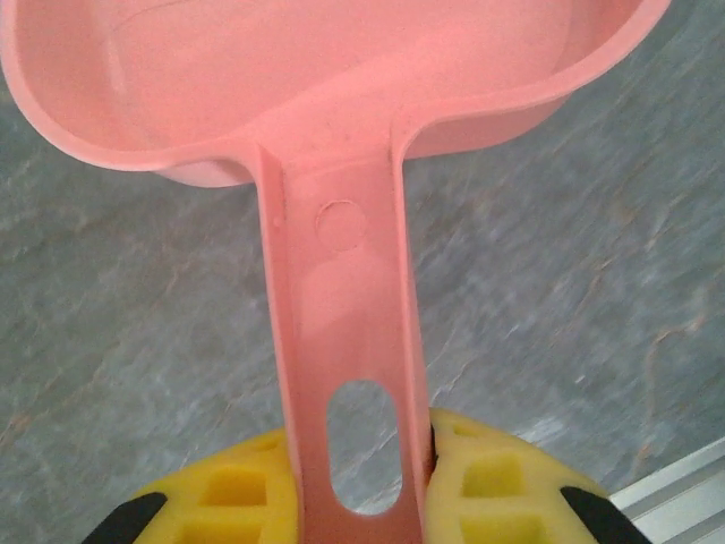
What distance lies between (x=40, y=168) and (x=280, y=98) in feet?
0.84

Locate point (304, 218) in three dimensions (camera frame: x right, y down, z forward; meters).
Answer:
(-0.010, -0.010, 0.081)

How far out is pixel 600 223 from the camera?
32.5 cm

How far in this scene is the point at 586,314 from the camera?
31.2 centimetres

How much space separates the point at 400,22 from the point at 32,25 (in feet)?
0.27

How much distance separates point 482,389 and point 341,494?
0.11m

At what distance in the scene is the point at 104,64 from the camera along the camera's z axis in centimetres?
11.2

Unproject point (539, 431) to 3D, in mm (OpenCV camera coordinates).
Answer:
(122, 105, 295)

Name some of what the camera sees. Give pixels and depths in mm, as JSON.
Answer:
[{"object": "pink dustpan", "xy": [340, 102], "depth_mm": 108}]

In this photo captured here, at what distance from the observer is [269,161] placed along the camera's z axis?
75 mm

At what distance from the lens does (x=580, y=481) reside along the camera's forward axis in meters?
0.06

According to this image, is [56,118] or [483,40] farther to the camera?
[483,40]

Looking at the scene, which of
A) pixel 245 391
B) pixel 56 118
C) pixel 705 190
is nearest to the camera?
pixel 56 118

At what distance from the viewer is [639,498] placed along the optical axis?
0.963ft

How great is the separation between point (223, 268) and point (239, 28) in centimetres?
19.3

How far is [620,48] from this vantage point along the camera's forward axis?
0.230 feet

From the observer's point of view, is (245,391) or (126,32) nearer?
(126,32)

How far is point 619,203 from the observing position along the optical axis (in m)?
0.33
